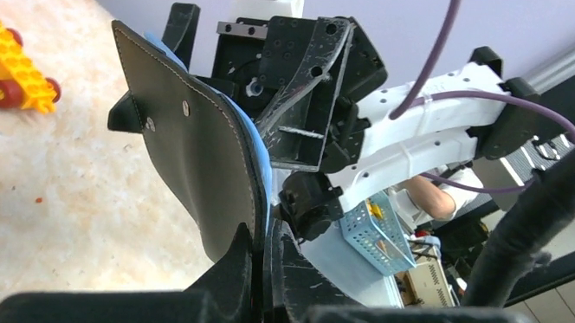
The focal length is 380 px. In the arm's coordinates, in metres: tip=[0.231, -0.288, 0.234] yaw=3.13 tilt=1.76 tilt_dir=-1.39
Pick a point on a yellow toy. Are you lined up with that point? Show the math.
Yellow toy: pixel (26, 90)
Going straight down, the gripper lands: below the picture
Offset right in the picture ≈ -0.140 m
Offset up in the picture ≈ 0.229 m
Picture right, in the arm's axes = (cos(yaw), sin(yaw)) = (cos(3.13), sin(3.13)) = (-1.000, 0.012)
Picture up, in the arm's axes = (-sin(yaw), cos(yaw)) = (-0.012, -1.000)
Move = offset right × picture right + offset up × picture up = -0.140 × (-1.000, 0.012) + 0.229 × (-0.012, -1.000) = (0.137, -0.231) m
Goal = tip + move = (0.231, -0.288) + (0.137, -0.231) = (0.368, -0.519) m
Length of the move = √(0.137² + (-0.231)²) = 0.269 m
Lined up (within 0.02 m)? 0.269 ≥ 0.02, so no
